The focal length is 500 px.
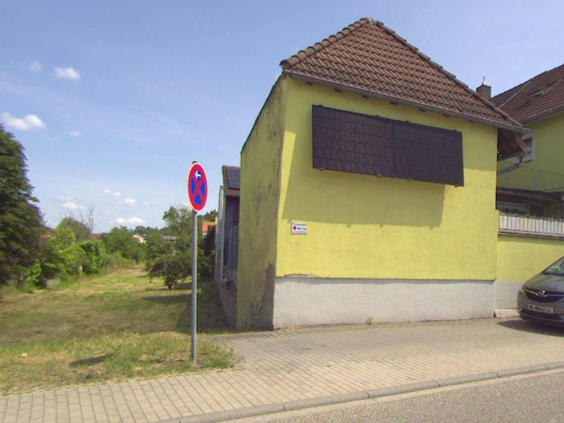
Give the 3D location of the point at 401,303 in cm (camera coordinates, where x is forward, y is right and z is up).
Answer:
(984, 243, -177)

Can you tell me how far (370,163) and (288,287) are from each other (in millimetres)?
2751

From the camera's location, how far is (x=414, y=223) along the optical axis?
10009 millimetres

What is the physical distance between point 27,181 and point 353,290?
32931 millimetres

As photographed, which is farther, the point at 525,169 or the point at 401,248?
the point at 525,169

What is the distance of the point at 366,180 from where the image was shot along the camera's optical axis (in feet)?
31.8

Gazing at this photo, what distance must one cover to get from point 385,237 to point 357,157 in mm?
1632

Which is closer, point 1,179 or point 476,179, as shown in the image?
point 476,179

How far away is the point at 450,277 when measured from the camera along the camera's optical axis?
10.3m

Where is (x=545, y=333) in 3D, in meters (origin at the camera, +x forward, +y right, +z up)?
(8.42, 4.73, -2.09)

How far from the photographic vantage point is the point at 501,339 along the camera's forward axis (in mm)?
7880

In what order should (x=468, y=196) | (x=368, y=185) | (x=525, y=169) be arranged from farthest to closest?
(x=525, y=169)
(x=468, y=196)
(x=368, y=185)

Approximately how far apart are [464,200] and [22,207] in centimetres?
3267

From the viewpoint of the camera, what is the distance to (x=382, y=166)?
9.51 m

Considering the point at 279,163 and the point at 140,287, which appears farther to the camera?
the point at 140,287

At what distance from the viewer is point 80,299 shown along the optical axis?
1377 inches

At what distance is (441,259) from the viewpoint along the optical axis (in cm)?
1022

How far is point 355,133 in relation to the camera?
31.0ft

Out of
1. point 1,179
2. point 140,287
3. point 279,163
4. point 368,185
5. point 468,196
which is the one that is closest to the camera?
point 279,163

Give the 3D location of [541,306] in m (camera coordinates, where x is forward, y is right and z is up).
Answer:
(9.13, 5.03, -1.76)

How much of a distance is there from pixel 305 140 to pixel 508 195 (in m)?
9.79

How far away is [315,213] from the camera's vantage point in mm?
9278

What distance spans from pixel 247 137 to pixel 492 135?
654 cm
